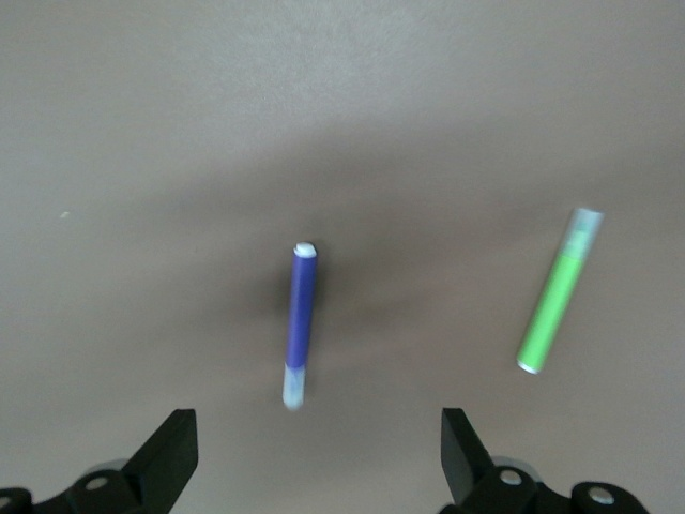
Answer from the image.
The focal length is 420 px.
From the end effector fingertips to the light green pen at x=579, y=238 it is 0.231 m.
